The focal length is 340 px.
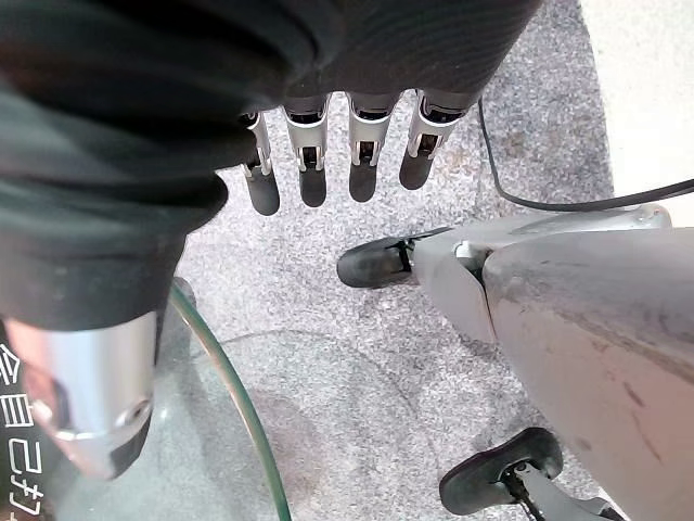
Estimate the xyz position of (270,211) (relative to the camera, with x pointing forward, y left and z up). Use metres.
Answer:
(0.177, 0.030, 0.034)

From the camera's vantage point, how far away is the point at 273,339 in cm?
57.1

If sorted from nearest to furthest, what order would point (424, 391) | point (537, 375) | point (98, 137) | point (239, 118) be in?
point (98, 137) → point (239, 118) → point (537, 375) → point (424, 391)

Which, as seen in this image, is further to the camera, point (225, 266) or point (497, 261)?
point (225, 266)

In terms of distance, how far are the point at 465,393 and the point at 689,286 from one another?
0.511 meters

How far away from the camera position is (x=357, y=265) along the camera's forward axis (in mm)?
521

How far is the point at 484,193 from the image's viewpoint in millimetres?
524

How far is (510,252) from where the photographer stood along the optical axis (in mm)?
170

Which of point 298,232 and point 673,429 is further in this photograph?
point 298,232

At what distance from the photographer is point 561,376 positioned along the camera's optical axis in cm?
11.4

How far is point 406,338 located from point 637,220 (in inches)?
15.34

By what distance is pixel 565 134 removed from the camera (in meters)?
0.510

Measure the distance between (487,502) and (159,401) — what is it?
55.2 cm

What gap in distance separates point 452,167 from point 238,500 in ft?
2.180

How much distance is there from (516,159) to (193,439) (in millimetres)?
702

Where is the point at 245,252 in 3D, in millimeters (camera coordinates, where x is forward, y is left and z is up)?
(565, 137, 42)

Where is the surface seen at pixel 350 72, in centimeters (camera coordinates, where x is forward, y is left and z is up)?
(7.3, -0.5, 4.3)

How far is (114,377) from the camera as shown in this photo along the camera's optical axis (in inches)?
2.53

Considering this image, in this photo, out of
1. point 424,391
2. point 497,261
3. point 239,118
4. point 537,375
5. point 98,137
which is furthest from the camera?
point 424,391

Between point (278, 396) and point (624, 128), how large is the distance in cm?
66.9

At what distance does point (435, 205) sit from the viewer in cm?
52.9

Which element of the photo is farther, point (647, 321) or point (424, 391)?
point (424, 391)

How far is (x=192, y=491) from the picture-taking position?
61.7 cm
